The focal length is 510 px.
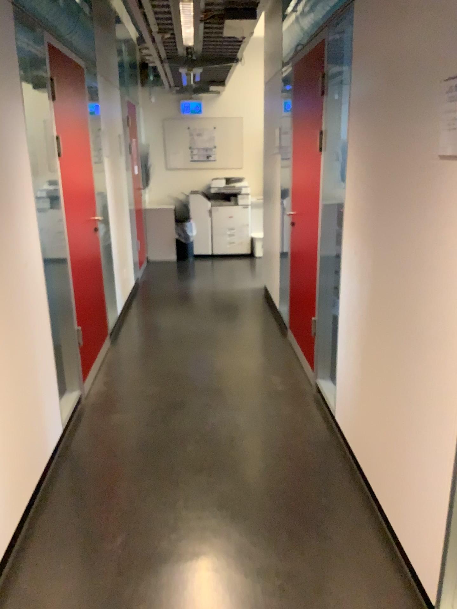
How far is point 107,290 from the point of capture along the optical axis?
413 centimetres

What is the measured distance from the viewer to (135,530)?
84.1 inches

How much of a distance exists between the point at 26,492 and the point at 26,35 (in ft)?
6.96

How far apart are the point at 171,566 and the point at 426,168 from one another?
5.54ft

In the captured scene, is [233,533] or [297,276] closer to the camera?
[233,533]

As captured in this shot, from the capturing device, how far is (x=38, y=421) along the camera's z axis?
2305 millimetres

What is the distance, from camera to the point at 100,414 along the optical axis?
10.2 ft

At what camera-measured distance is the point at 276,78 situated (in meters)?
4.46

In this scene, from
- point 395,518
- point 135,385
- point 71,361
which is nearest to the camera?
point 395,518

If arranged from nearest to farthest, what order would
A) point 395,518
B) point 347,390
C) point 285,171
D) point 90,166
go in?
point 395,518
point 347,390
point 90,166
point 285,171

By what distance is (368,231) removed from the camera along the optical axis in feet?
7.21

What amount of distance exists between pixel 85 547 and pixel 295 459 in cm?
109

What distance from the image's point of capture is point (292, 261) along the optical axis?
3.64 metres

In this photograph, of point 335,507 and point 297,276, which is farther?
point 297,276

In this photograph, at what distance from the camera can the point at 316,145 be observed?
3086 millimetres

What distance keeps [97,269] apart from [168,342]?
87 cm

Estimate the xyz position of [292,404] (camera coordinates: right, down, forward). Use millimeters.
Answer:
(407, 665, 3188)

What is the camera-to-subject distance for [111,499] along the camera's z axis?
2326 millimetres

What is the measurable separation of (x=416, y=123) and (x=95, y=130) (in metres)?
2.89

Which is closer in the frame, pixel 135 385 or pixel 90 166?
pixel 135 385

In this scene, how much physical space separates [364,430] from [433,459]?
0.75 m

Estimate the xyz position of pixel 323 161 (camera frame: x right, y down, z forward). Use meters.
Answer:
(0.58, -0.82, 3.07)

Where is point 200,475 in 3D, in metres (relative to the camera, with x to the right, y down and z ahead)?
(-0.13, 0.87, 2.49)
